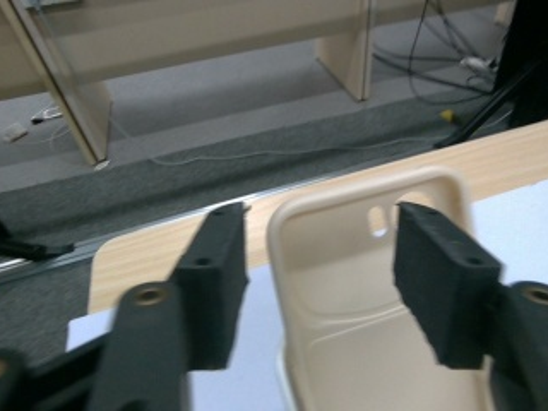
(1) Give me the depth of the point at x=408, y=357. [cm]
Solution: Roughly 15.5cm.
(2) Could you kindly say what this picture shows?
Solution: The picture shows a robot gripper's two black fingers above a beige plastic container on a wooden table in a carpeted room.
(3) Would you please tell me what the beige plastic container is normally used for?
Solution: It is normally used for holding or carrying items.
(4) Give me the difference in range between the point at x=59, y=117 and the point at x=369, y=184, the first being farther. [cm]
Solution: Roughly 172.3cm.
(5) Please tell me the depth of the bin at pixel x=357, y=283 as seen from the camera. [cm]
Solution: Roughly 15.1cm.
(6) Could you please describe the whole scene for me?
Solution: A black two-fingered gripper is held over a beige plastic container on a light wooden table, with a pale sheet beneath the container. Beyond the table there is a grey carpeted floor with several cables running across it. Wooden panels of other furniture stand at the back.
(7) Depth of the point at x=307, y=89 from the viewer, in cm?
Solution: Roughly 186.4cm.
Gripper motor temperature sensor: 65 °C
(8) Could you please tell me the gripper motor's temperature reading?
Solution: The gripper motor temperature reading is 65 °C.
